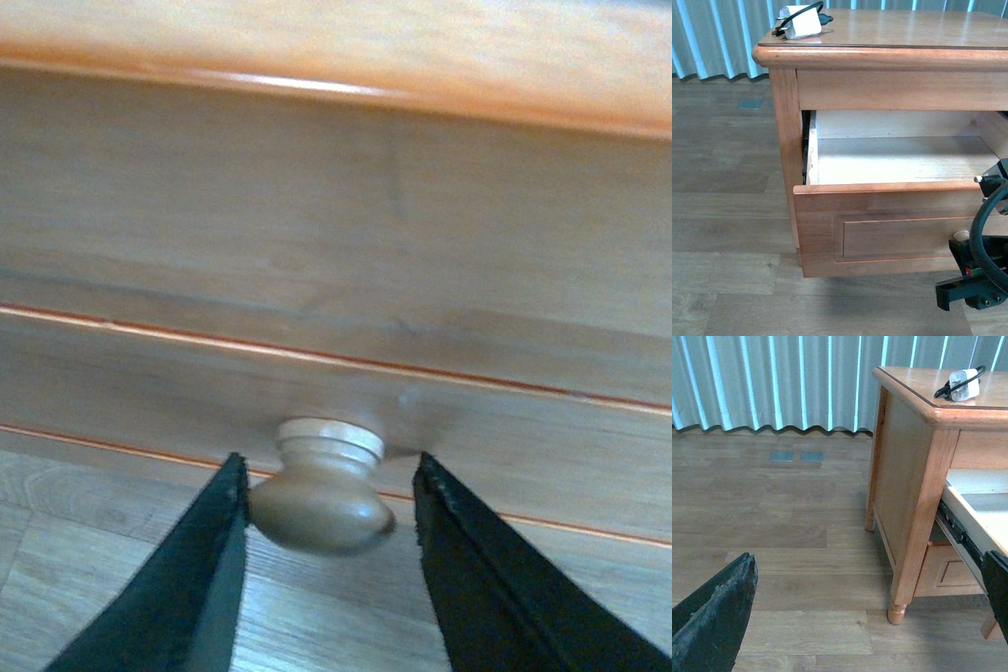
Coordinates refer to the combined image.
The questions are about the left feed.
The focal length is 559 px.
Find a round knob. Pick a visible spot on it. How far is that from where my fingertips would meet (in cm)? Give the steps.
Where the fingertips would meet: pixel (320, 467), depth ≈ 10.0 cm
Round knob: pixel (321, 493), depth ≈ 8.4 cm
Forward = object depth - fingertip depth = 8.4 - 10.0 = -1.6 cm
Right of the fingertips ≈ -0.1 cm
Down from the fingertips ≈ 0.0 cm
Total distance = √(forward² + right² + down²) = √((-1.6)² + (-0.1)² + 0.0²) = 1.6 cm
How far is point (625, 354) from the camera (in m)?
0.07
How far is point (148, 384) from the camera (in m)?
0.09
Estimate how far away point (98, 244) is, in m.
0.07
